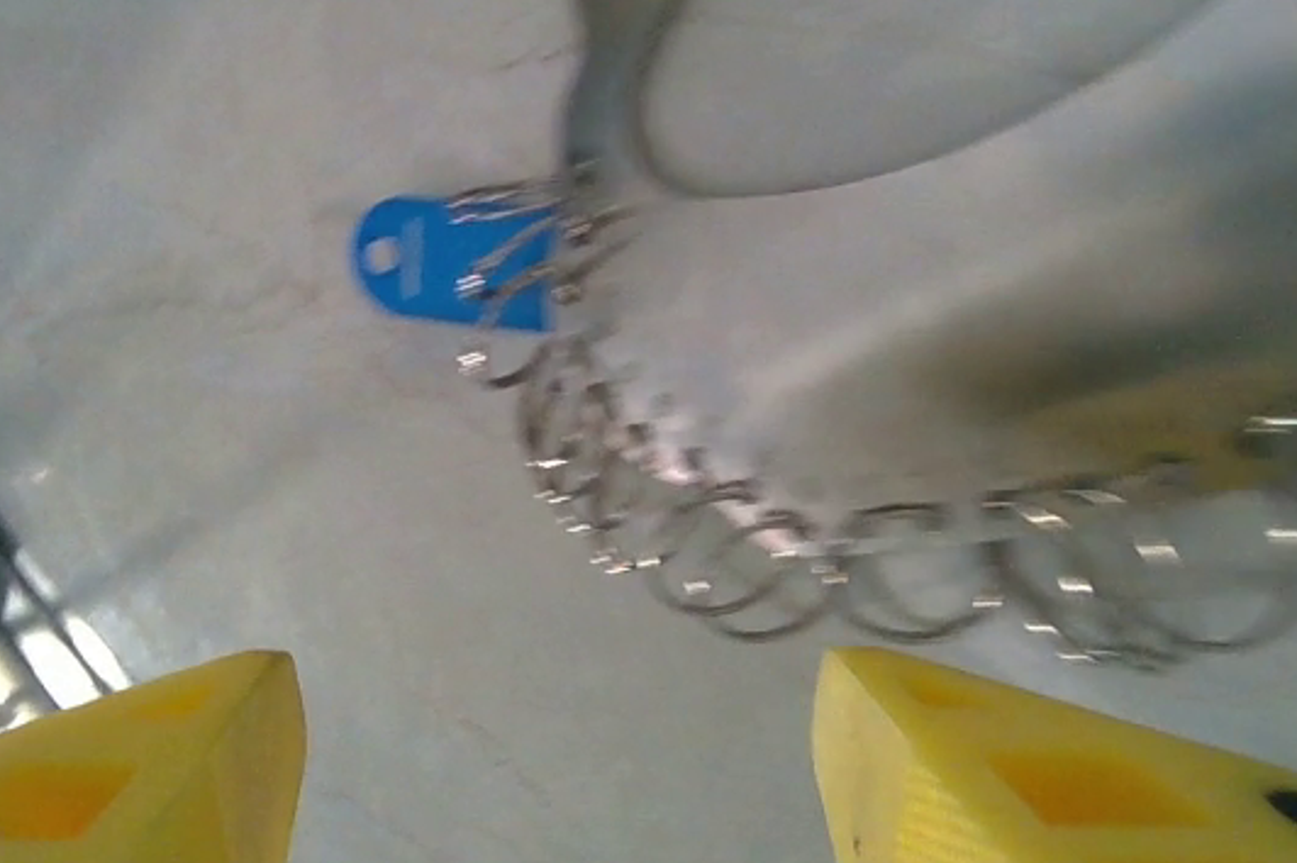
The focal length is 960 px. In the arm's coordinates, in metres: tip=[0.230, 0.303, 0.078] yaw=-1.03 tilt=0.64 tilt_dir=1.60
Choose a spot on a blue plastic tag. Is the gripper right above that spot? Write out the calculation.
Blue plastic tag: pixel (425, 262)
Where the gripper would land: (793, 499)
Gap right in the image ≈ -0.063 m
Gap up in the image ≈ 0.037 m
Image right, in the arm's axes = (cos(yaw), sin(yaw)) = (cos(-1.03), sin(-1.03)) = (0.515, -0.857)
Image up, in the arm's axes = (-sin(yaw), cos(yaw)) = (0.857, 0.515)
Move = gap right × image right + gap up × image up = -0.063 × (0.515, -0.857) + 0.037 × (0.857, 0.515) = (-0.001, 0.073) m
Target = tip + move = (0.230, 0.303) + (-0.001, 0.073) = (0.229, 0.376) m
Length of the move = √((-0.001)² + 0.073²) = 0.073 m
Lined up (within 0.02 m)? 0.073 ≥ 0.02, so no
